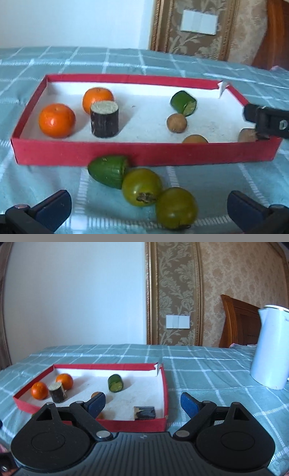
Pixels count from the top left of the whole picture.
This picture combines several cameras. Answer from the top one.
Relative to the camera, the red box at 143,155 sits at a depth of 23.6 cm.
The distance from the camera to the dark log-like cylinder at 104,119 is 26.9 cm.
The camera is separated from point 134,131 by 30.5 cm.
